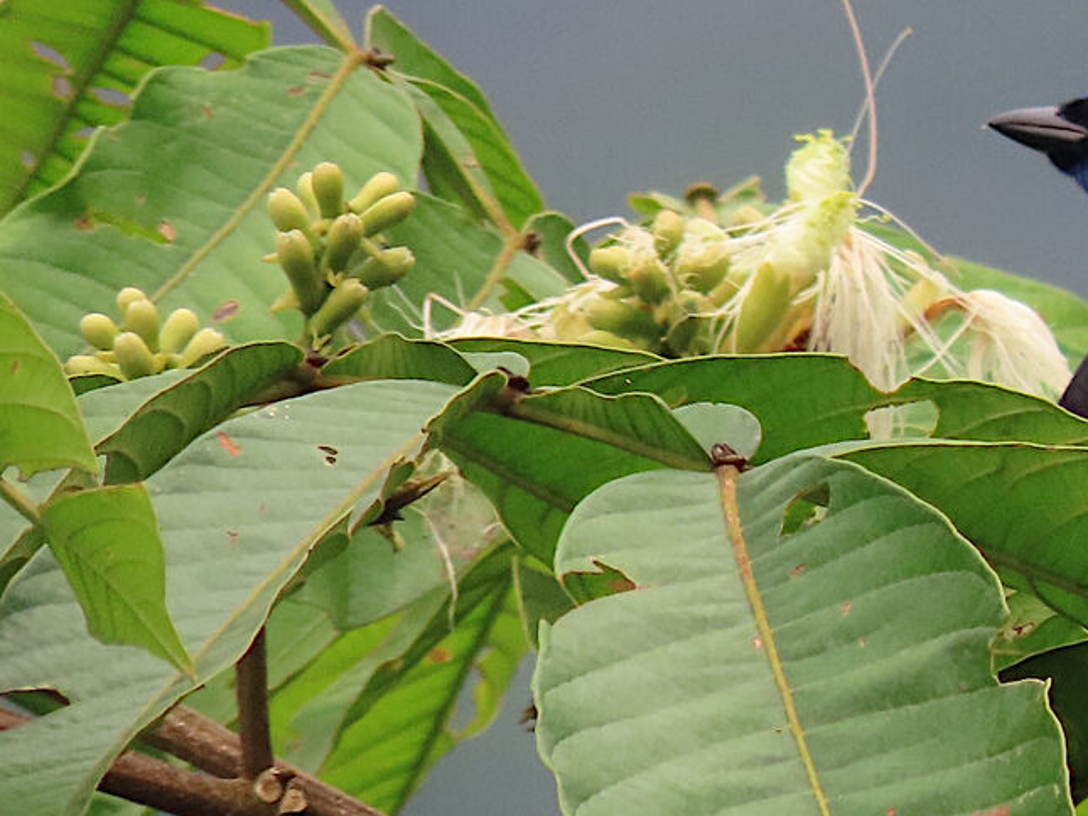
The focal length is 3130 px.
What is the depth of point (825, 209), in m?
0.305
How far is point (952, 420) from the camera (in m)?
0.235
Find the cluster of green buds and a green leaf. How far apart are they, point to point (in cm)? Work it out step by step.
Cluster of green buds: pixel (786, 287), depth ≈ 29.7 cm
Green leaf: pixel (392, 756), depth ≈ 33.4 cm
Difference in the image plane ≈ 6.6 cm
Depth difference = 33.4 − 29.7 = 3.7 cm
Distance = √(difference in the image plane² + depth difference²) = √(6.6² + 3.7²) = 7.6 cm
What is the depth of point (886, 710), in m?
0.208
